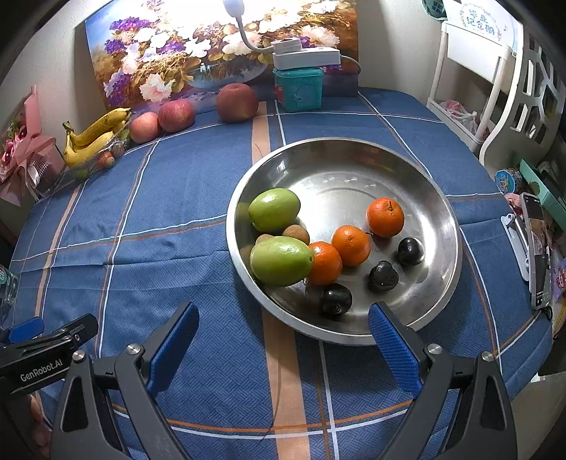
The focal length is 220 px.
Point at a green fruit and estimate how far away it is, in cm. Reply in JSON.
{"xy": [279, 261], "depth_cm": 14.7}
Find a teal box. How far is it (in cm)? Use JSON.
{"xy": [299, 87], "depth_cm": 30.4}
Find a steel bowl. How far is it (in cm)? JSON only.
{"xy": [336, 176], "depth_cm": 25.1}
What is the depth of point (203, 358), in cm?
15.9
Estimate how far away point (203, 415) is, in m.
0.131
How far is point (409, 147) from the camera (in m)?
0.282
